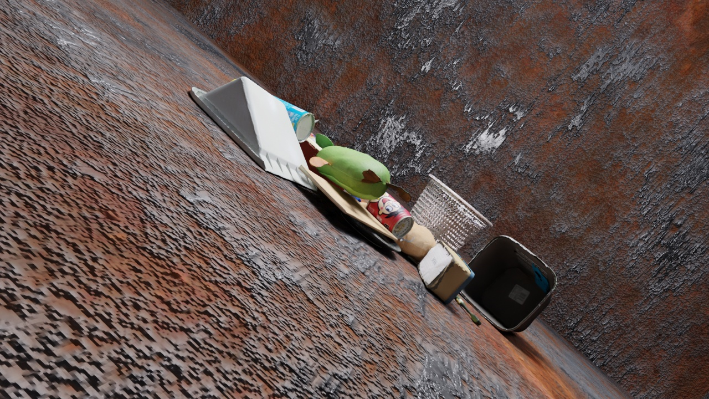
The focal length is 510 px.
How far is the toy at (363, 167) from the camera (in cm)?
106.5
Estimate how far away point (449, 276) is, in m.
1.03
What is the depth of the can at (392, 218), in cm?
109.9
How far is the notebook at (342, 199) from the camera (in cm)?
99.4
